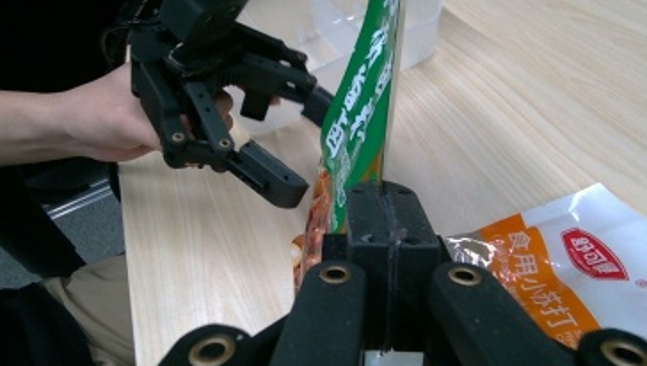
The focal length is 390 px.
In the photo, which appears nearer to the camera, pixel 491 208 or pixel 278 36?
pixel 491 208

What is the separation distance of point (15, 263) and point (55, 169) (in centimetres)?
30.4

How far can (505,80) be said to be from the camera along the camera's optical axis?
35.6cm

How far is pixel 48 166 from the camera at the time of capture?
122.7cm

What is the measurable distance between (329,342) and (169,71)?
0.684 feet

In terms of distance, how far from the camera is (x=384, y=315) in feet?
0.26

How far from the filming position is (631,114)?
0.30 m

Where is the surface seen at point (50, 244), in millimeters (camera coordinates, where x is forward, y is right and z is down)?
(503, -347, 78)

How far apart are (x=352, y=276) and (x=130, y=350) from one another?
38.4cm

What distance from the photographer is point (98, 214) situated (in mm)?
1282

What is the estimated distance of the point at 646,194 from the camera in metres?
0.26

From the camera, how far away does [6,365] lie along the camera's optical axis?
317mm

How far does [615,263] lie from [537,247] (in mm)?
40

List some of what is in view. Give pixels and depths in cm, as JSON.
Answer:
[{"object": "white snack packet", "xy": [605, 272], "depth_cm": 20.8}]

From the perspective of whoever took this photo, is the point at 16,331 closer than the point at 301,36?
Yes

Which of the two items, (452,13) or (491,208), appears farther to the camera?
(452,13)

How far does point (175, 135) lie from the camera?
200 mm

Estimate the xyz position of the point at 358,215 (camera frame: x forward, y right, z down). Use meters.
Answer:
(0.088, 0.008, 0.008)
